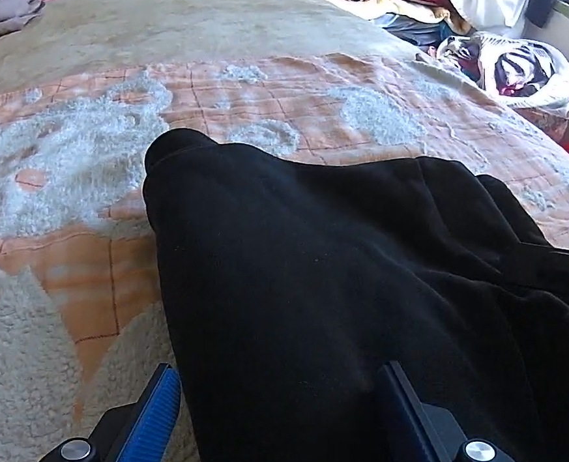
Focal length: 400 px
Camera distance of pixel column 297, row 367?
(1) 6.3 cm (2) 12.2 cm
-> (2)
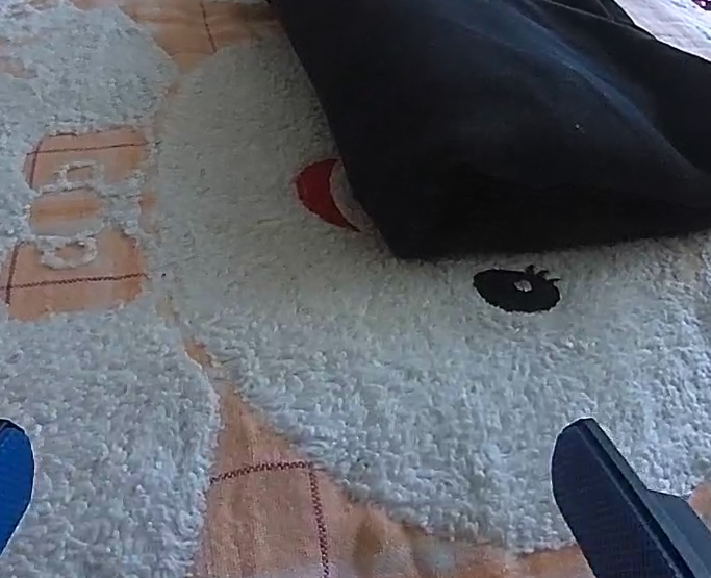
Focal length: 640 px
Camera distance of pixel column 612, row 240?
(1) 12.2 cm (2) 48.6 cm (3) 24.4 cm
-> (3)
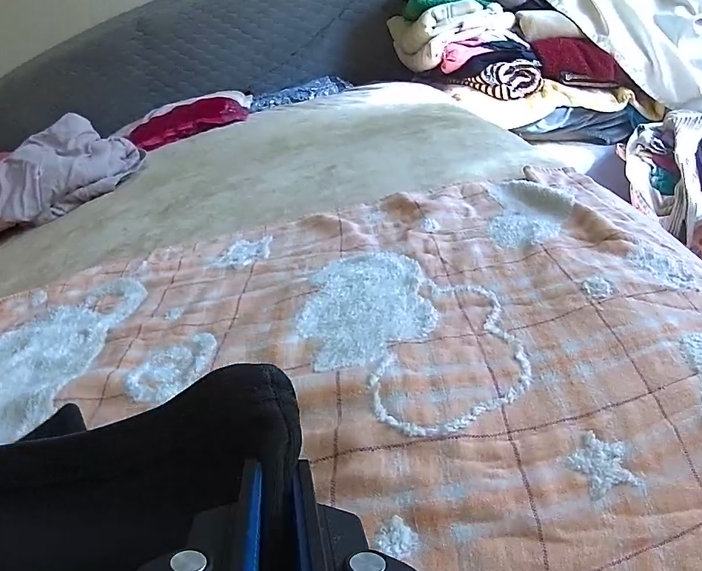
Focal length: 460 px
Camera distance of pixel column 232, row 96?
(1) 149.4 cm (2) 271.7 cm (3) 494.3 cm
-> (1)
